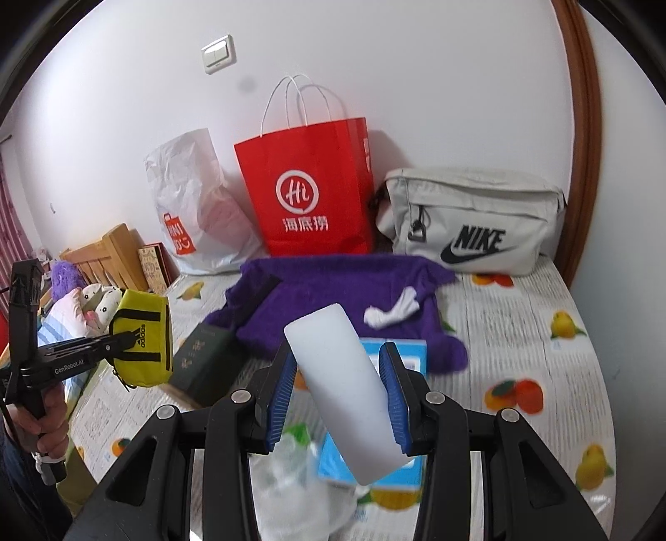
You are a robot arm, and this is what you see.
Of the white sponge block at (343, 395) and the spot at (441, 414), the shallower in depth is the spot at (441, 414).
From the lens, the spot at (257, 336) is about 13.5 in away.
Relative to the camera, the spot at (255, 234) sits at a depth of 22.1 in.
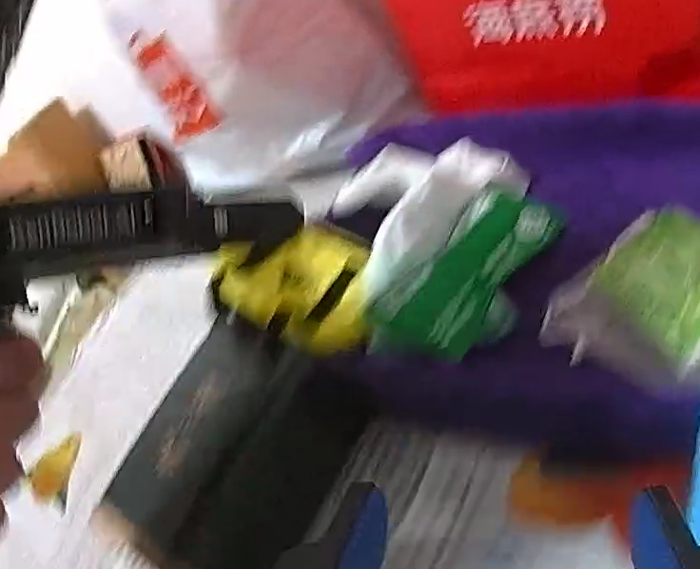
Of the spot at (307, 280) and the spot at (627, 476), the shallower in depth is the spot at (627, 476).
From the lens, the spot at (42, 488) is about 15.3 in away.
Relative to the camera, the spot at (574, 274) sits at a depth of 11.2 in.
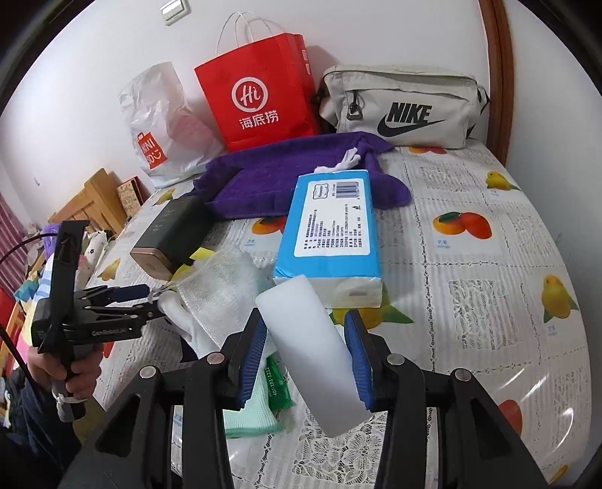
Of the spot at (322, 186) and the white foam block at (316, 350), the shallower in depth is the white foam block at (316, 350).
From the lens, the spot at (128, 163) is about 27.7 in away.
Relative to the camera, the spot at (491, 366) sits at a depth of 5.4 in.
